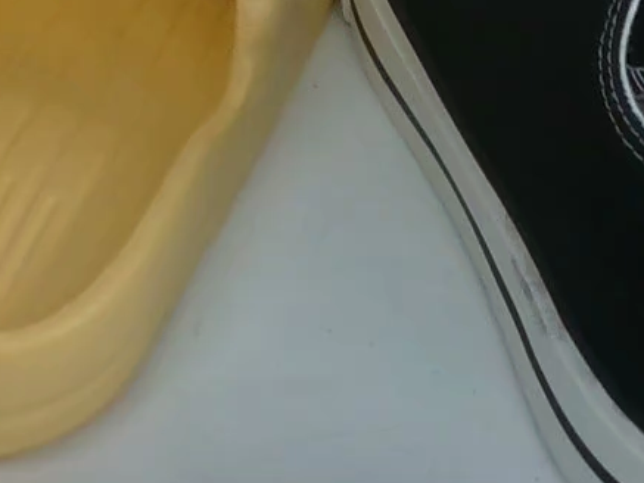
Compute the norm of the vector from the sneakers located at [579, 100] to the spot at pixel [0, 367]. Somewhere around 11.5 cm.
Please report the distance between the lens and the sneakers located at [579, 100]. It's 24.8 cm away.
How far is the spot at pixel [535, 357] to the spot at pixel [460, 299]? About 2.7 cm apart.
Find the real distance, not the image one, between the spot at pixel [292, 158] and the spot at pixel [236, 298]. The distance is about 4.9 cm.
